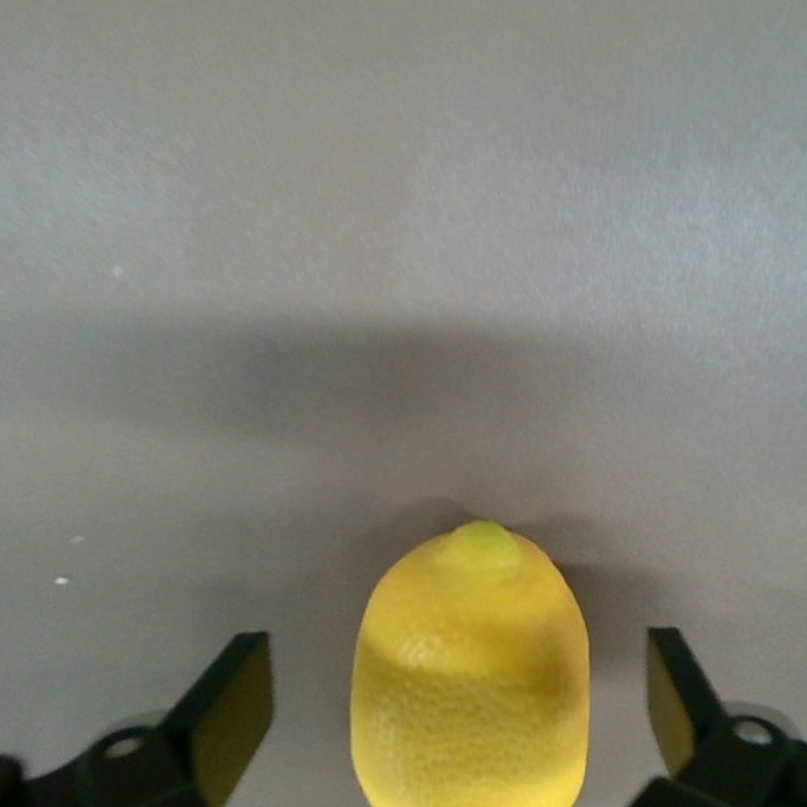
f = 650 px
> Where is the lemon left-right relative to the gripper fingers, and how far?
0.4 cm right.
